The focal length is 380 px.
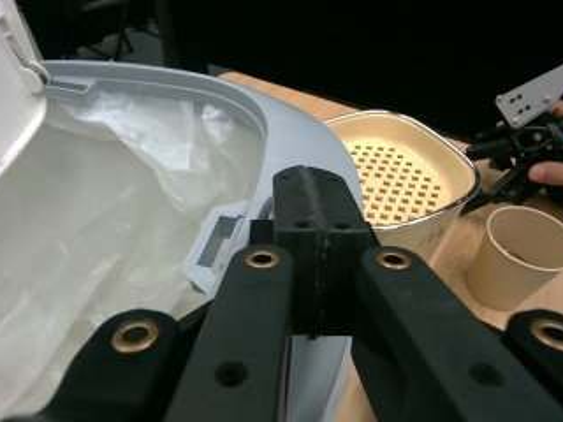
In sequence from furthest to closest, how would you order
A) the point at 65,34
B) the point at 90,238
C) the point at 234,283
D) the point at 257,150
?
the point at 65,34 → the point at 90,238 → the point at 257,150 → the point at 234,283

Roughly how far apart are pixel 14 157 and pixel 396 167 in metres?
0.296

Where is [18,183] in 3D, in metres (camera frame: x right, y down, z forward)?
(-0.147, -0.015, 0.211)

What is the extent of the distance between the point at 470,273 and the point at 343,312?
34.4 cm

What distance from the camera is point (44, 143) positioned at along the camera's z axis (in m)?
0.208

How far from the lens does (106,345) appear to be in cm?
5.8

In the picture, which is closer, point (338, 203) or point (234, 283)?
point (234, 283)

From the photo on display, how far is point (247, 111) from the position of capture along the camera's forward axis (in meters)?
0.168

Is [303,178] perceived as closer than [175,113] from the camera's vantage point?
Yes

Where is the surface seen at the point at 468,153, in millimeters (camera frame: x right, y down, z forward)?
(232, -71, 473)

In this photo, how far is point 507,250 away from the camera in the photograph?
14.94 inches

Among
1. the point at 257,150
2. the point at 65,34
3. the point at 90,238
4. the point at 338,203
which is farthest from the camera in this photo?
the point at 65,34

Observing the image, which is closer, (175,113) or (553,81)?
(175,113)

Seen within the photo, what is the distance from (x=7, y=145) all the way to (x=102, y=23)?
7.477 feet

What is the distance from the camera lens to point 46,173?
0.723 ft

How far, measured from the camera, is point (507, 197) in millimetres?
419

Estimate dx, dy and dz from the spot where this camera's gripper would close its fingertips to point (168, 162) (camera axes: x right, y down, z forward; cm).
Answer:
(-6.0, -1.9, 7.9)

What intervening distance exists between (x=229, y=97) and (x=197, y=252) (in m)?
0.098

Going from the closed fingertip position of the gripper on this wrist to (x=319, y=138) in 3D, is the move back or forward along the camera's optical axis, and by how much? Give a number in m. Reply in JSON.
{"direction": "forward", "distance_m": 0.037}

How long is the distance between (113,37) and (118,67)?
2.487 metres

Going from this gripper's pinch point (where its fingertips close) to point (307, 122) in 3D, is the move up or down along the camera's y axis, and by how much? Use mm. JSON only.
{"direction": "up", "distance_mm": 31}

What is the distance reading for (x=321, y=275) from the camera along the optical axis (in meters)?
0.084

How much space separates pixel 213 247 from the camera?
100 mm

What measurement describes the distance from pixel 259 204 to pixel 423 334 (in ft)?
0.187

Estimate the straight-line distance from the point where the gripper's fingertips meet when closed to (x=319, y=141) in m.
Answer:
0.043

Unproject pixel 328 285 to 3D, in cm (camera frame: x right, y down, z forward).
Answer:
(1.0, 1.7, 8.5)

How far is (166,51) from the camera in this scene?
158.3cm
